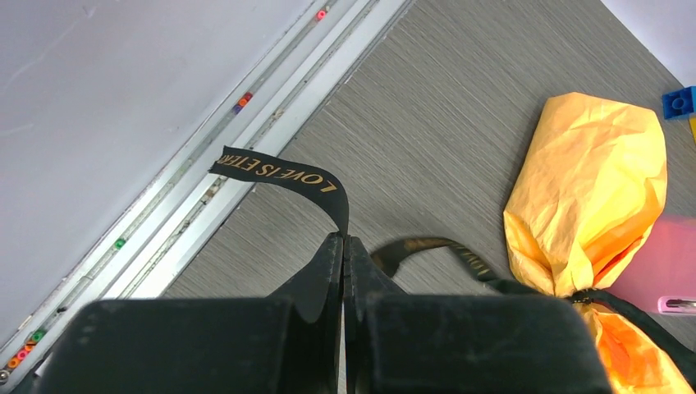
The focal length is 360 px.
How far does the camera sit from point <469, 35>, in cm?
38.8 centimeters.
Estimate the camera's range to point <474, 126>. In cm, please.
38.2 centimeters.
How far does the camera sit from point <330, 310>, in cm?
7.4 centimeters.
